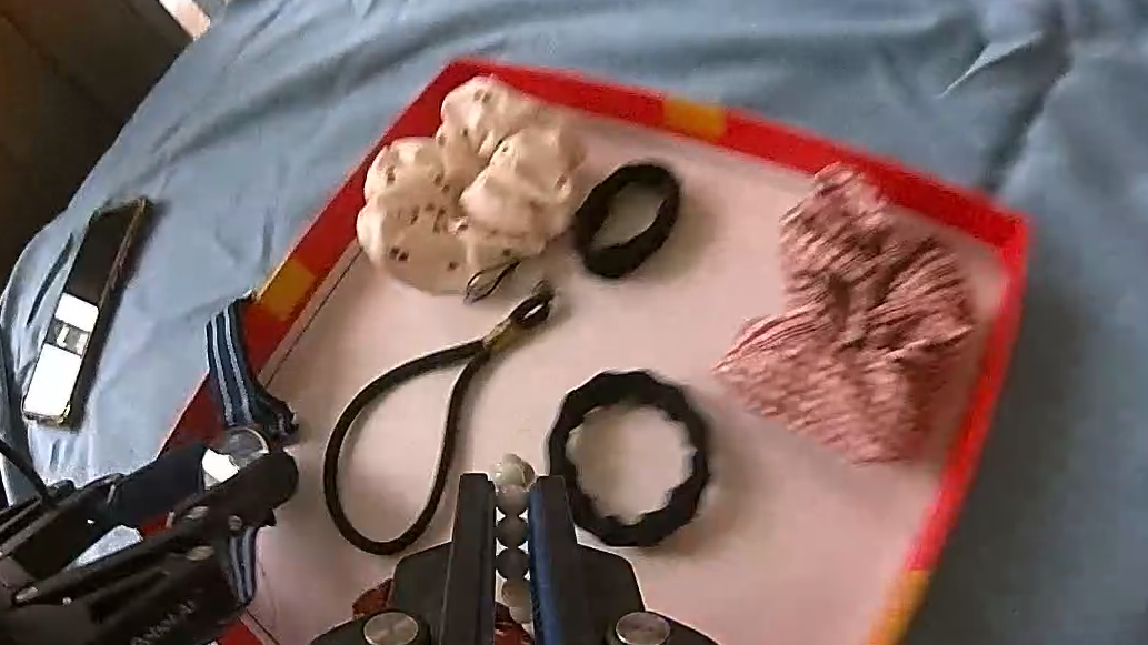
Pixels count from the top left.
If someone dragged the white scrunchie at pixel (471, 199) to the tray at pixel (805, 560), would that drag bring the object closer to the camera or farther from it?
Closer

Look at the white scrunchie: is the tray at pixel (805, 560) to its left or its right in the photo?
Right

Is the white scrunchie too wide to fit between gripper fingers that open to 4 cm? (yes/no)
Yes

